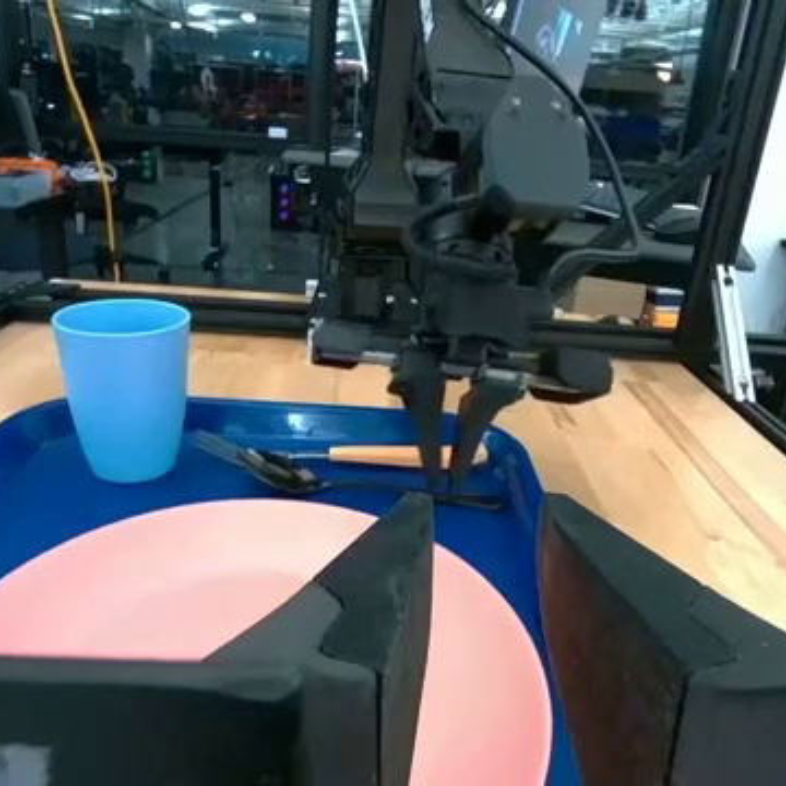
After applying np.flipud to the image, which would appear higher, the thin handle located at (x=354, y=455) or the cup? the thin handle
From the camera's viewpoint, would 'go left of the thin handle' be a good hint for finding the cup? yes
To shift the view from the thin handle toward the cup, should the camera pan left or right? left
